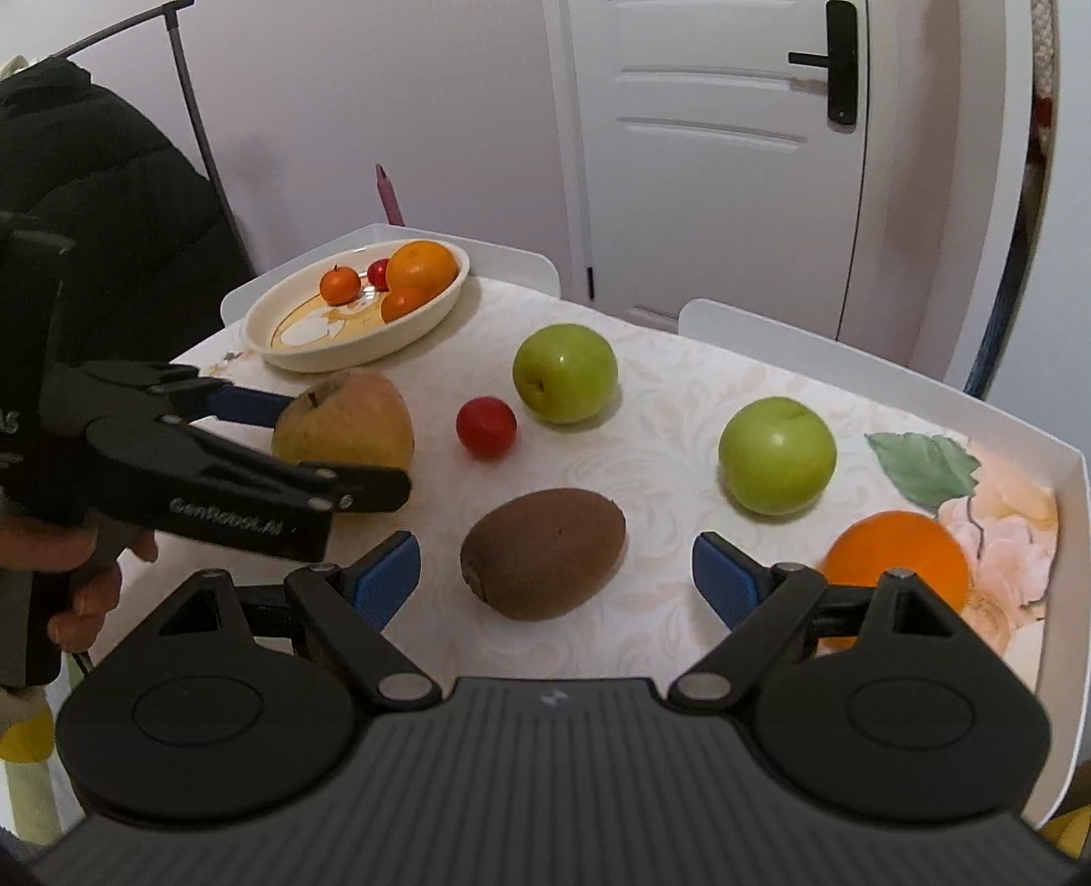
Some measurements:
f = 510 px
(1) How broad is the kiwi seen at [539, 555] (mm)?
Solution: Close to 64 mm.
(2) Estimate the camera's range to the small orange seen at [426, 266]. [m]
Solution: That's 0.376 m.
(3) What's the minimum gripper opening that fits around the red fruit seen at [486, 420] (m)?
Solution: 0.031 m
